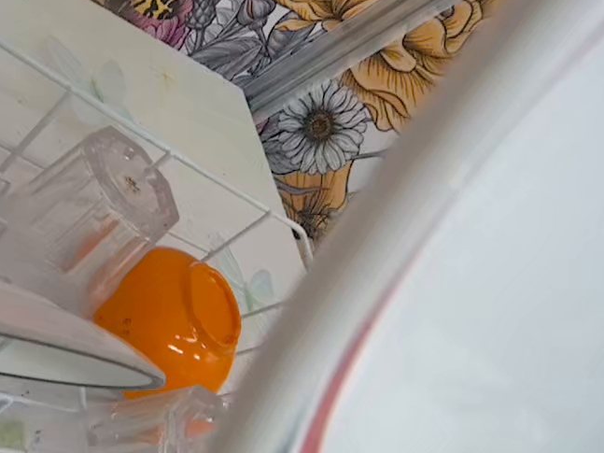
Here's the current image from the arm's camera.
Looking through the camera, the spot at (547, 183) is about 0.093 m away.
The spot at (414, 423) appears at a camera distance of 0.109 m.
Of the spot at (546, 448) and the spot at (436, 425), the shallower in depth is the spot at (436, 425).
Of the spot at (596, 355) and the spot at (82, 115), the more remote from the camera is the spot at (82, 115).
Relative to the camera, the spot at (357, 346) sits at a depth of 0.070 m.
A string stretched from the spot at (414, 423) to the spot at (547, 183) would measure 0.040 m.
